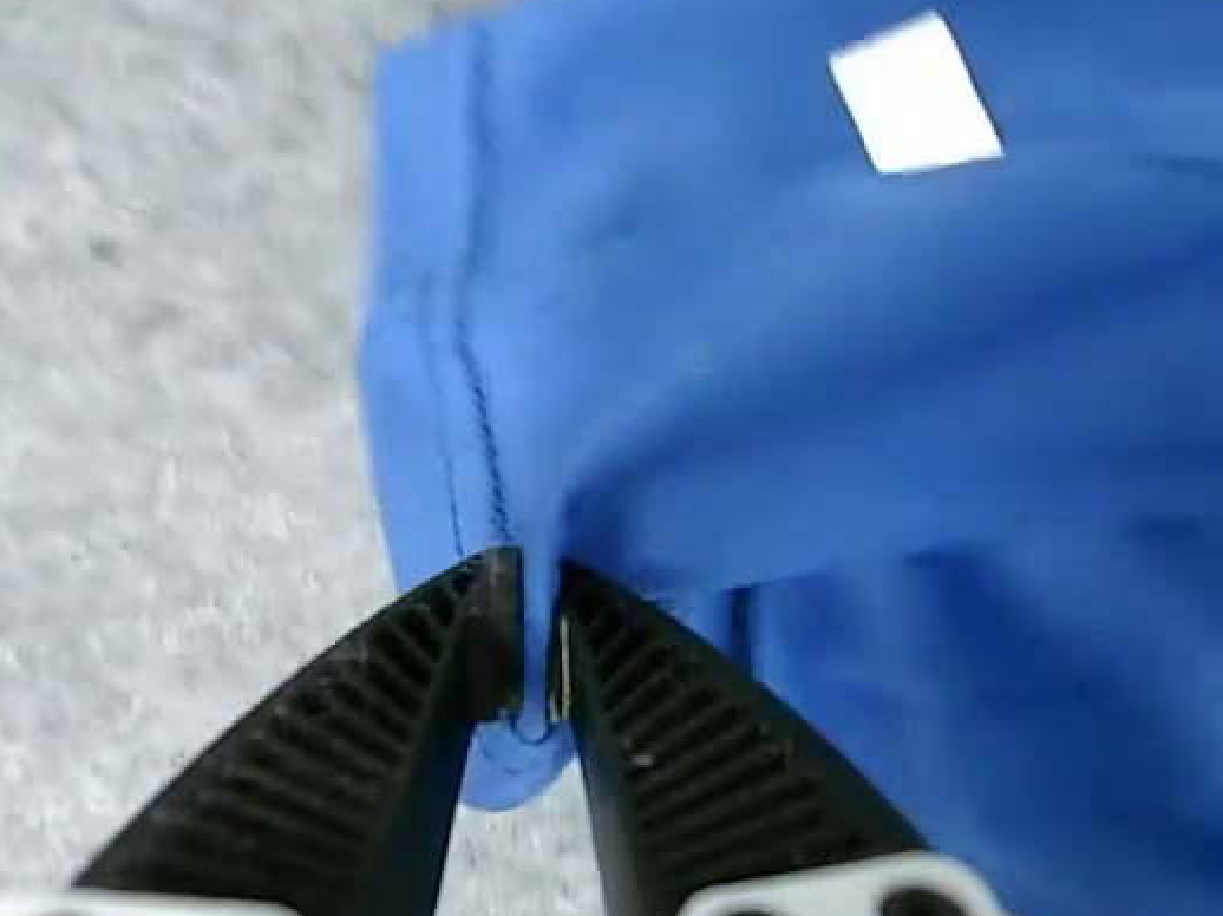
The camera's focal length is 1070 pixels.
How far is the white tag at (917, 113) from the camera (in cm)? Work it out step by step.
Physical size ≈ 2.1 cm
Edge pixels: (882, 32), (941, 166)
Size in pixels = √((941 - 882)² + (166 - 32)²) = 146 px
Distance from the camera = focal length × physical size / size in pixels = 1070 × 2.1 / 146 = 15.4 cm
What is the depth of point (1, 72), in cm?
17.2
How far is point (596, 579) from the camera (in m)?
0.128
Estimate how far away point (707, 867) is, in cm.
8.2
